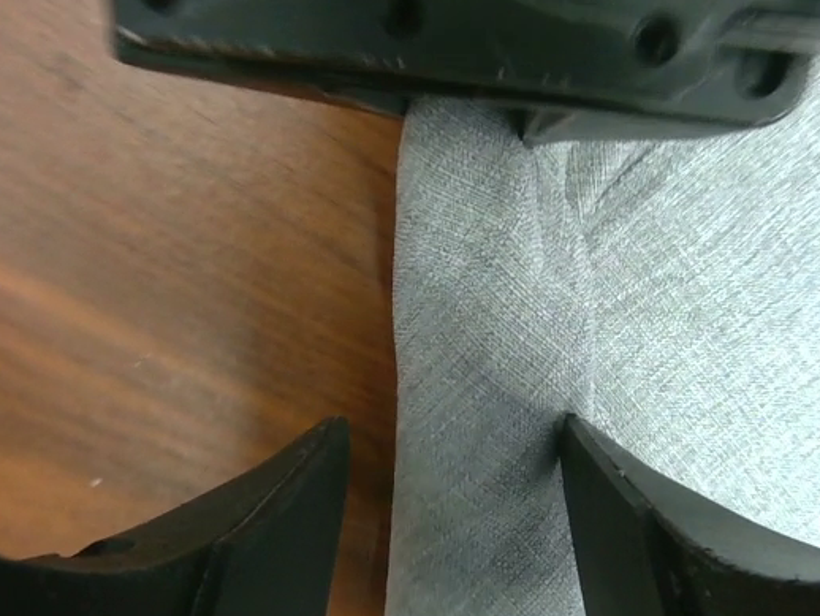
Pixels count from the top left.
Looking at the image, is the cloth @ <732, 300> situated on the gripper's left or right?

Right, no doubt.

